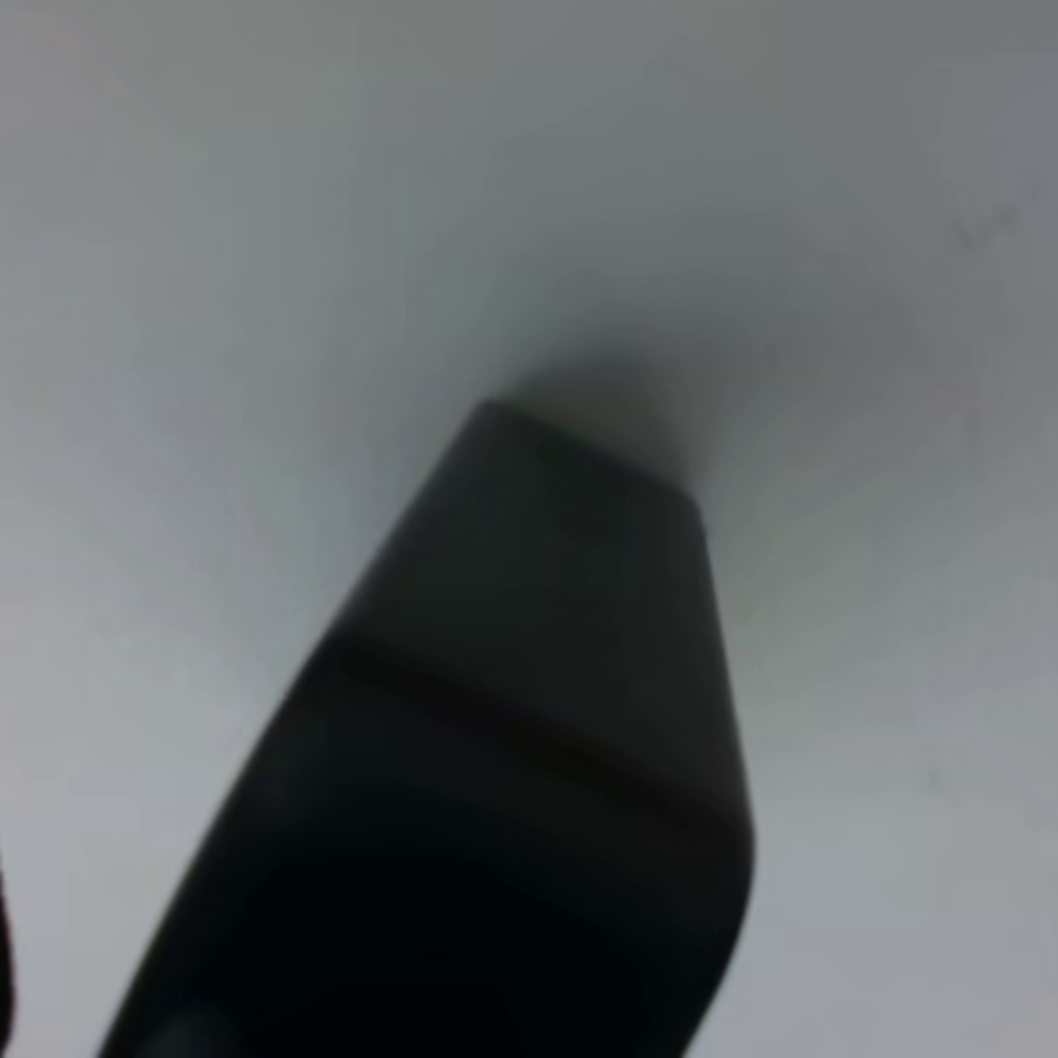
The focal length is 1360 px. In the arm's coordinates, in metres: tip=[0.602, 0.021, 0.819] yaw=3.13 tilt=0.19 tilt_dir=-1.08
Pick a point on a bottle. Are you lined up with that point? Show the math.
Bottle: at (522, 722)
Spot straight below the gripper: (532, 863)
Offset right in the image ≈ 0.000 m
Offset up in the image ≈ 0.022 m
Image right, in the arm's axes = (cos(yaw), sin(yaw)) = (cos(3.13), sin(3.13)) = (-1.000, 0.012)
Image up, in the arm's axes = (-sin(yaw), cos(yaw)) = (-0.012, -1.000)
Move = offset right × image right + offset up × image up = 0.000 × (-1.000, 0.012) + 0.022 × (-0.012, -1.000) = (0.000, -0.022) m
New position = tip + move = (0.602, 0.021) + (0.000, -0.022) = (0.602, -0.001) m
Length of the move = √(0.000² + (-0.022)²) = 0.022 m
Lined up (within 0.02 m)? 0.022 ≥ 0.02, so no
